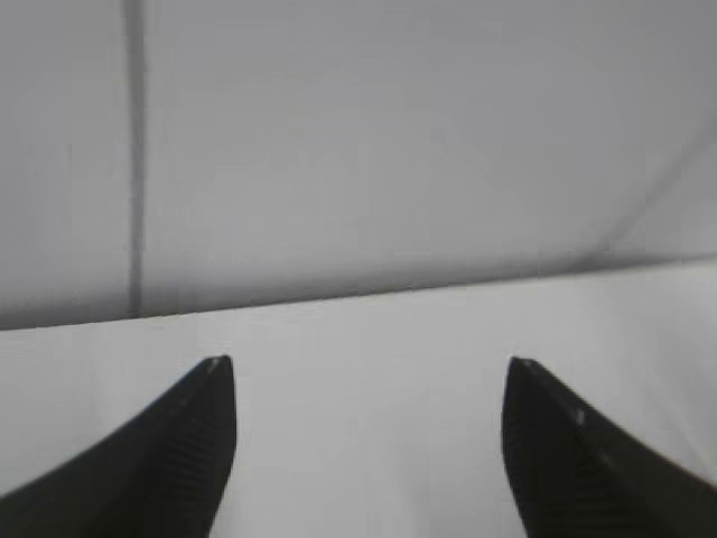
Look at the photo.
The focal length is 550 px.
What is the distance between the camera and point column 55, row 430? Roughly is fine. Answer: 22 centimetres
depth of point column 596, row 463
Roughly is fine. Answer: 8 centimetres
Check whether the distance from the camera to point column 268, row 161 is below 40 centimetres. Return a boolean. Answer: true
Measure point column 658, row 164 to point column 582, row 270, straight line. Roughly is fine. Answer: 11 centimetres
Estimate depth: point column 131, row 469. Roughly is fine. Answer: 8 centimetres
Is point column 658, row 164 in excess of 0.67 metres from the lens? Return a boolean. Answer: false
